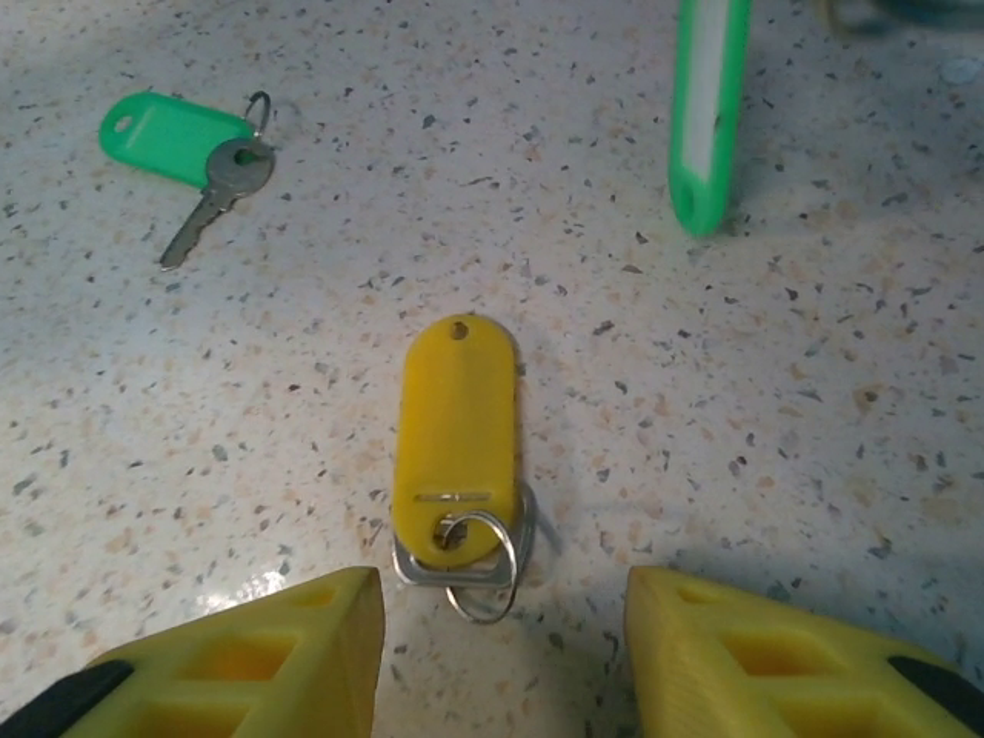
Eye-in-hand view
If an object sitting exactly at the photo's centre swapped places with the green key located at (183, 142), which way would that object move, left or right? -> left
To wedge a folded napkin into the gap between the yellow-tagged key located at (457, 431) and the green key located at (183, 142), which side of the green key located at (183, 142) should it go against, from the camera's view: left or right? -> right
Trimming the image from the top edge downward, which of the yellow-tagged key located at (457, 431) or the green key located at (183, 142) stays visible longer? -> the yellow-tagged key
